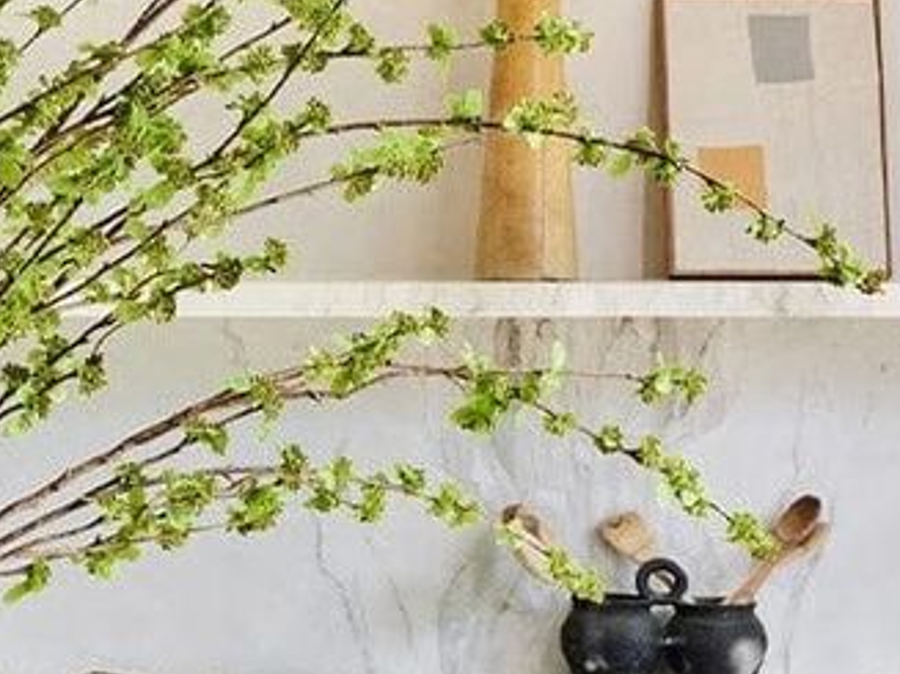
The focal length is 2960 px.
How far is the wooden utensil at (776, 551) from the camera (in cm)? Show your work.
Opposite edges: (824, 504), (730, 599)
Physical span ≈ 18.4 cm
Span in pixels = sqrt((824 - 730)^2 + (599 - 504)^2) = 134 px
Distance = focal length * physical span / span in pixels = 2960 * 18.4 / 134 = 406.4 cm
